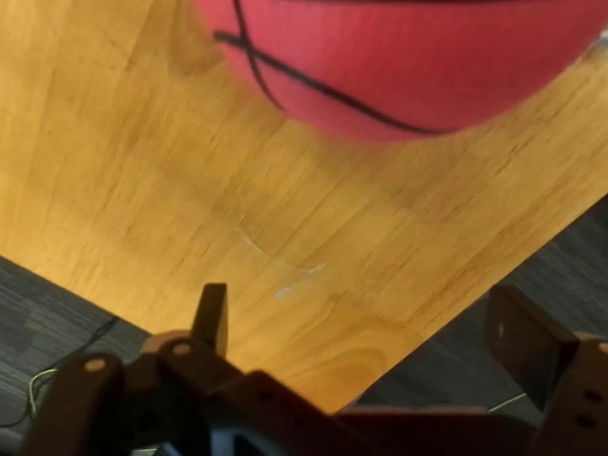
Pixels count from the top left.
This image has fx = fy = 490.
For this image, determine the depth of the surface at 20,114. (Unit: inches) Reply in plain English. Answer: Relative to the camera, the surface at 20,114 sits at a depth of 9.0in.
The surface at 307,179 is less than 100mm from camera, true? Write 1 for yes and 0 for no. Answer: 0
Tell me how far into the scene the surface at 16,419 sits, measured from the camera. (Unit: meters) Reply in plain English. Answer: The surface at 16,419 sits 1.594m from the camera.
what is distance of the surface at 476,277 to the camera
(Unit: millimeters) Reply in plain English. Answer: The range from the camera to the surface at 476,277 is 259mm.
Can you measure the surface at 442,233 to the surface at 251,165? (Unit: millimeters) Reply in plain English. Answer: The real-world distance between the surface at 442,233 and the surface at 251,165 is approximately 101mm.
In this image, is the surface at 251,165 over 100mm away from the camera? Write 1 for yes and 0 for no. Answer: 1
